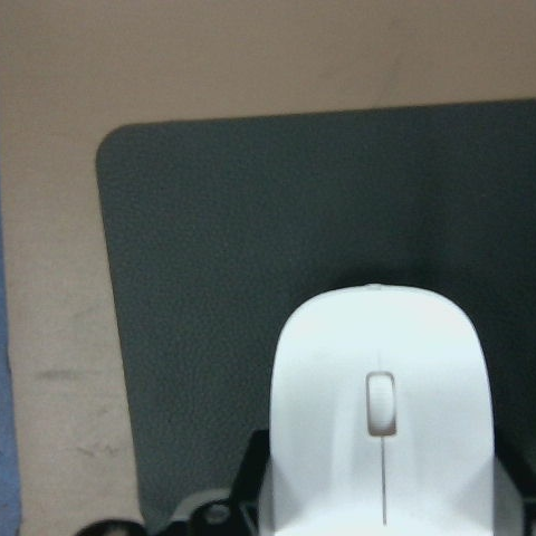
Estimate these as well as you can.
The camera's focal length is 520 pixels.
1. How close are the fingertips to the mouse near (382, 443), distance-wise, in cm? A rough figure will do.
3 cm
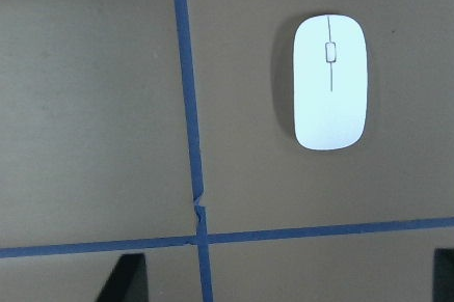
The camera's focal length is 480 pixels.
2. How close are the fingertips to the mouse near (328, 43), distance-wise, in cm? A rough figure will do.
22 cm
